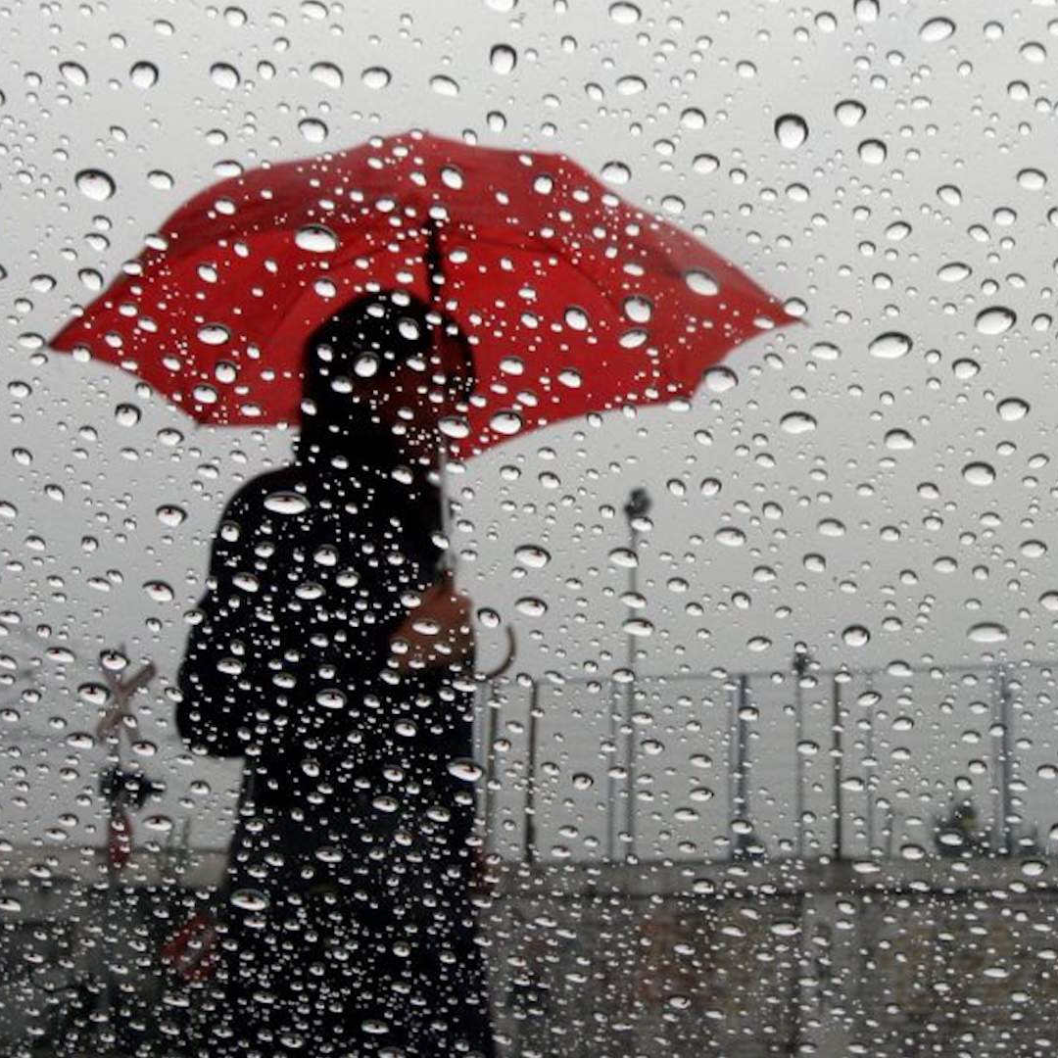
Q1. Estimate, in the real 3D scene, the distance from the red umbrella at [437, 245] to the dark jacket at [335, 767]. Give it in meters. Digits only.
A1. 0.79

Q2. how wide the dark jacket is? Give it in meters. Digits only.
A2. 0.41

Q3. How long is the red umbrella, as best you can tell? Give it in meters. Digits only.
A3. 1.03

